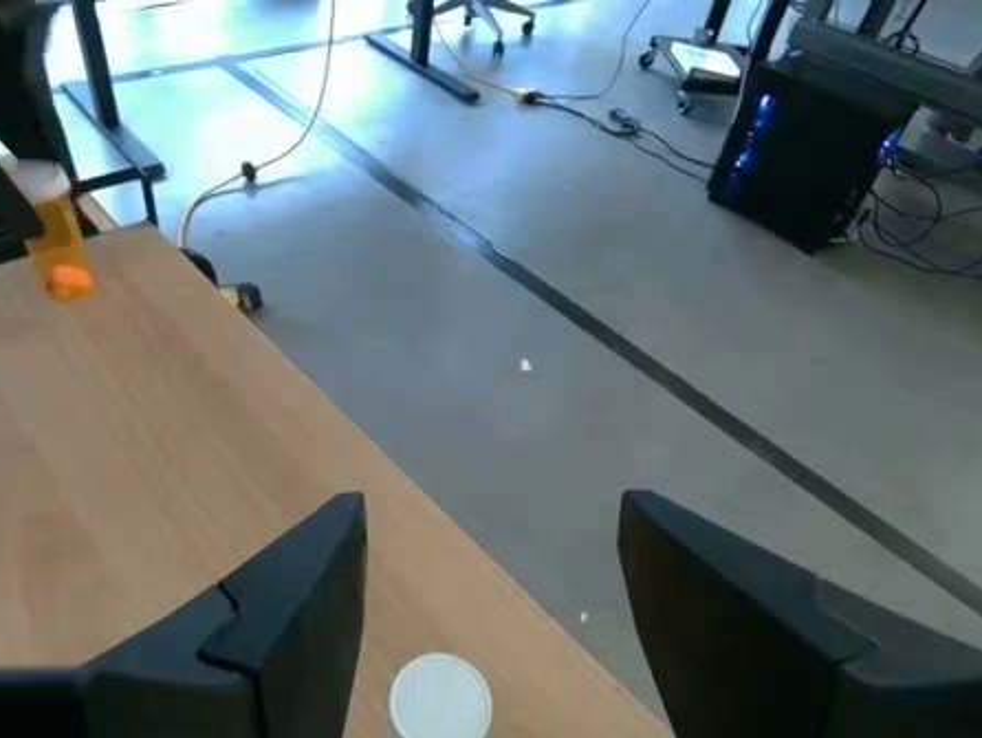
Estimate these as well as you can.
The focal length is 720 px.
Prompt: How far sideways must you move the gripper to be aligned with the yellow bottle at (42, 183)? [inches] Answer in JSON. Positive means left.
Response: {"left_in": 8}

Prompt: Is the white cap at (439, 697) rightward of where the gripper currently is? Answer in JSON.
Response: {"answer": false}

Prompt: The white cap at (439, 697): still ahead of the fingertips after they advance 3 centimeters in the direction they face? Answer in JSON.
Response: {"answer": true}

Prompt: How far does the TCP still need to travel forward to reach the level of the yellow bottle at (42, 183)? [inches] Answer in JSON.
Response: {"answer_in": 10}

